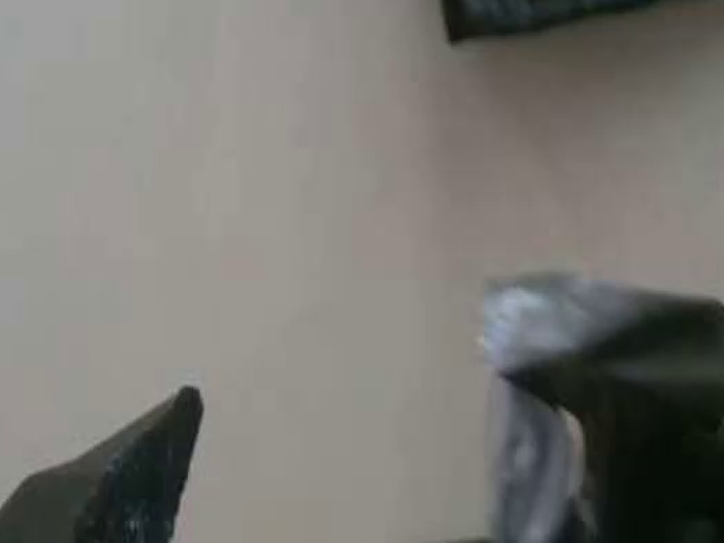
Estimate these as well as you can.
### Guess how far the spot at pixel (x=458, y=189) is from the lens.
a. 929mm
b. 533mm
b

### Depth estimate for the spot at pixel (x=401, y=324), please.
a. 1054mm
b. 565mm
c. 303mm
b

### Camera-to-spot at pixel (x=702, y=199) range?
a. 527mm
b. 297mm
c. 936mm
a

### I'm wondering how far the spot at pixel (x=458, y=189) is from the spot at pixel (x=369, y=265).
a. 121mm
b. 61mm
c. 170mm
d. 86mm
d

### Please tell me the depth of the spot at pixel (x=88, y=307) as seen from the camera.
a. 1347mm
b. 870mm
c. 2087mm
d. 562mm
d

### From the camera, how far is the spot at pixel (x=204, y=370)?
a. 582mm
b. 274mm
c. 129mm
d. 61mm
a

